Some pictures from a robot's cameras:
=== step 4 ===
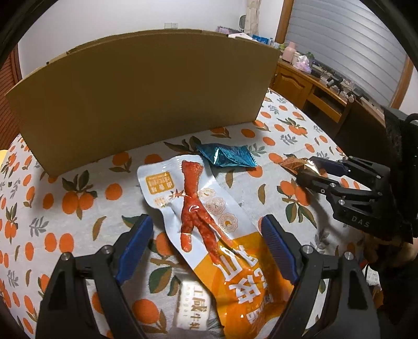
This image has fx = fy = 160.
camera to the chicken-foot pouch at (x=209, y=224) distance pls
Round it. 12 cm
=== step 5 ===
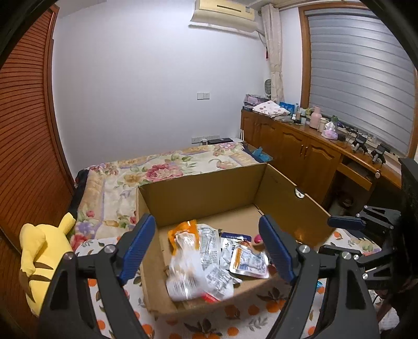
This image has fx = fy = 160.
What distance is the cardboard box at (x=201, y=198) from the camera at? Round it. 36 cm
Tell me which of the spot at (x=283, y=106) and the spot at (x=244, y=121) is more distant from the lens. The spot at (x=244, y=121)
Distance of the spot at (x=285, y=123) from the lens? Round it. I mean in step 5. 153 cm
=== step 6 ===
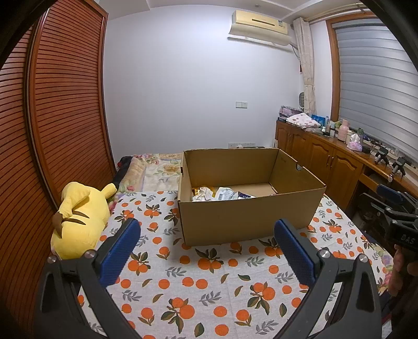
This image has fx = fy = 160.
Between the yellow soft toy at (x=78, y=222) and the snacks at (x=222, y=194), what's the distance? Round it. 49 cm
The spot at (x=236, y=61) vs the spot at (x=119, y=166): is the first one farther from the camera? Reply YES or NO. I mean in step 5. YES
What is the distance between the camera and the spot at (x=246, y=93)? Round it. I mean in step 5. 208 cm
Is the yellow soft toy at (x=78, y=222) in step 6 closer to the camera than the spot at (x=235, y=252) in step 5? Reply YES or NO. NO
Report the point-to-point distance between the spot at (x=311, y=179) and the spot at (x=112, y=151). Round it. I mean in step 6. 244 cm
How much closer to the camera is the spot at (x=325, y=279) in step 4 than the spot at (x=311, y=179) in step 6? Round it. 23 cm
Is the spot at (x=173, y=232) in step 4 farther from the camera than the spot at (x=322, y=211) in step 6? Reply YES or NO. NO
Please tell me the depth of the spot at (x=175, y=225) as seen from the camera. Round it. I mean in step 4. 12 cm
